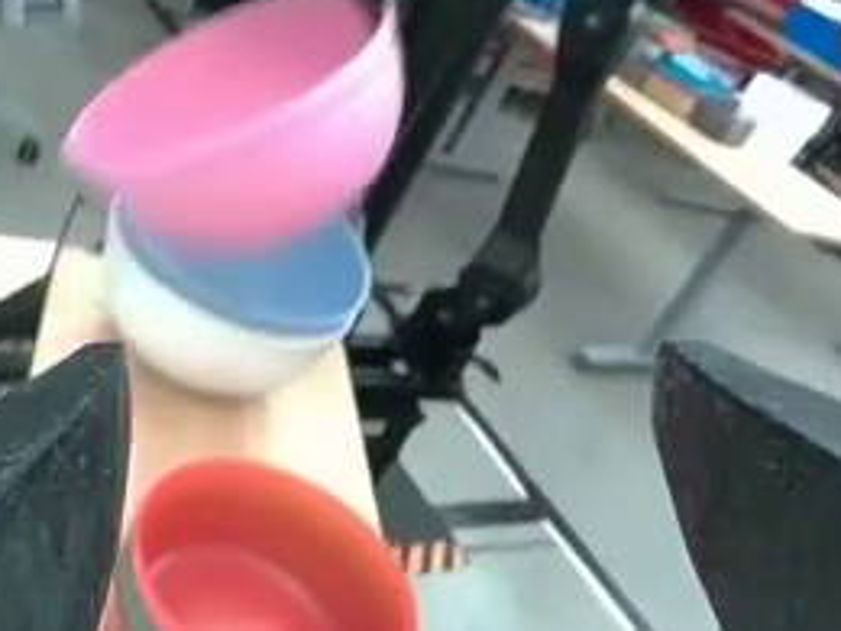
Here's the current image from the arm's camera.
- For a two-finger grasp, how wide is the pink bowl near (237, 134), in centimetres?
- 12.9 cm
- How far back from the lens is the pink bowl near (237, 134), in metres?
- 0.416 m
